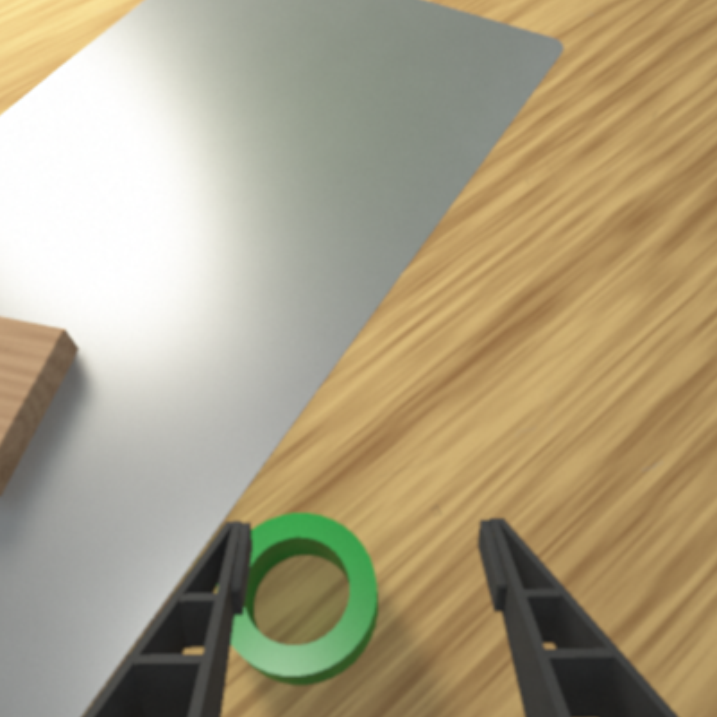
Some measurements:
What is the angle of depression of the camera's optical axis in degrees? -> 57 degrees
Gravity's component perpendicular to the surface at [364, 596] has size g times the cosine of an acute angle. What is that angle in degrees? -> 1 degree
